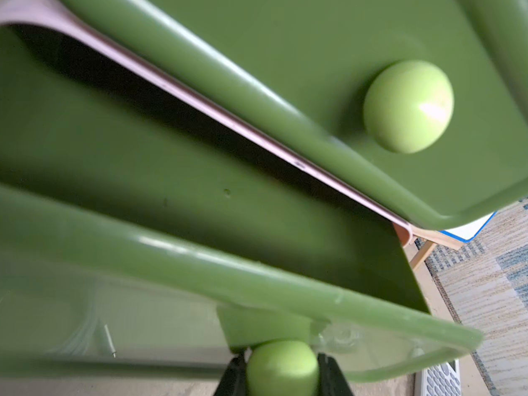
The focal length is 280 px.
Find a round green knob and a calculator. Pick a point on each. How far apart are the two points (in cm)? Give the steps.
Round green knob: pixel (408, 107), depth: about 6.9 cm
Calculator: pixel (438, 392), depth: about 33.8 cm
Gap across the image: about 27.5 cm
Depth gap = 33.8 - 6.9 = 26.9 cm
Distance = sqrt(gap across the image^2 + depth gap^2) = sqrt(27.5^2 + 26.9^2) = 38.5 cm
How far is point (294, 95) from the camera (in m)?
0.08
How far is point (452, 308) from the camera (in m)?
0.58
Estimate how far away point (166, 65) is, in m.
0.07
